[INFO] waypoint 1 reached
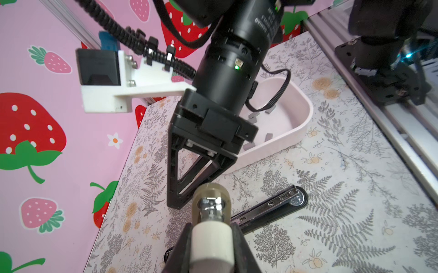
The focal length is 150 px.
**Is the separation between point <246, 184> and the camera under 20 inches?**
Yep.

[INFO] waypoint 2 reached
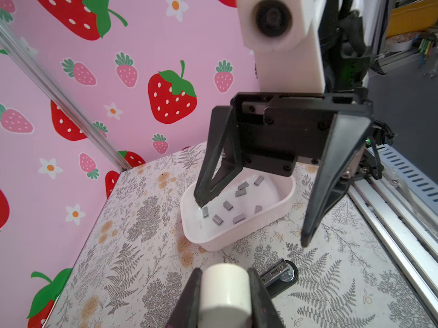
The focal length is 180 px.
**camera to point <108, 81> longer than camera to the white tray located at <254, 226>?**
Yep.

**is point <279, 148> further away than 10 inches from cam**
Nope.

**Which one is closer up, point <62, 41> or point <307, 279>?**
point <307, 279>

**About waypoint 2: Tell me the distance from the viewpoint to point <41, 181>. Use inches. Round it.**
21

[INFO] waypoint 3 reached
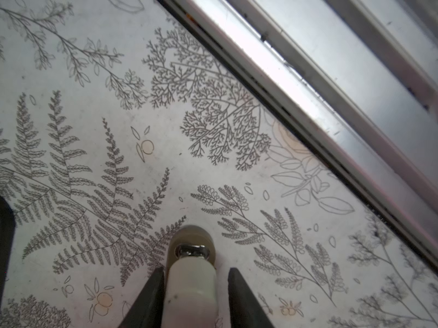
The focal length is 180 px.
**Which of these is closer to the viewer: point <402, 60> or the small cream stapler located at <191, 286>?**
small cream stapler located at <191, 286>

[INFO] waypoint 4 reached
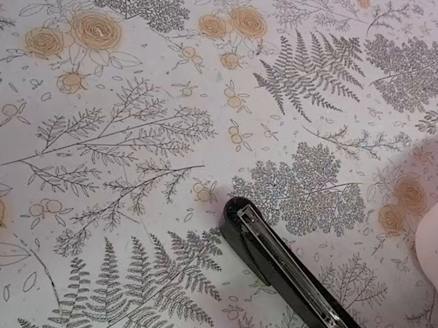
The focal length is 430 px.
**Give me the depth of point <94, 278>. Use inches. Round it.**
12

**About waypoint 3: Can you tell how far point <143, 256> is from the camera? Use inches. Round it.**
4

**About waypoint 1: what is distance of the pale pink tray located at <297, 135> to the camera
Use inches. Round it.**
11

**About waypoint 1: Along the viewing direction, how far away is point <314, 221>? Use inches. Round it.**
10

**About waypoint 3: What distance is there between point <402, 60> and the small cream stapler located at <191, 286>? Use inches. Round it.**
6

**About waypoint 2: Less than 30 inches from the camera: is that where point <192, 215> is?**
Yep.

